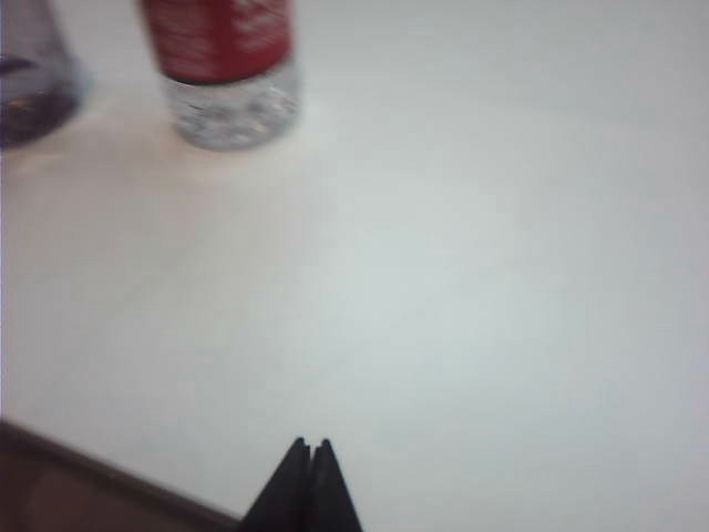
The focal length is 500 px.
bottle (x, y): (227,67)
